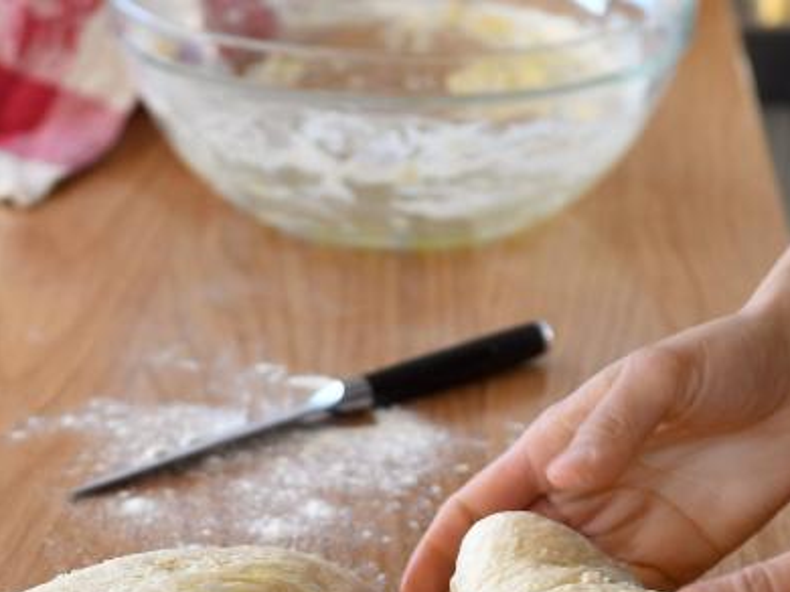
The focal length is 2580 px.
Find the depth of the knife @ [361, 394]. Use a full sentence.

Relative to the camera, the knife @ [361, 394] sits at a depth of 107.9cm.

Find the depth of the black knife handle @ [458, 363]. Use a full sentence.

Relative to the camera, the black knife handle @ [458, 363] sits at a depth of 110.4cm.

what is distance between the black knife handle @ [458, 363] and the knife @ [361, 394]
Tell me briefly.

Straight-line distance, the black knife handle @ [458, 363] to the knife @ [361, 394]: 5.0cm.

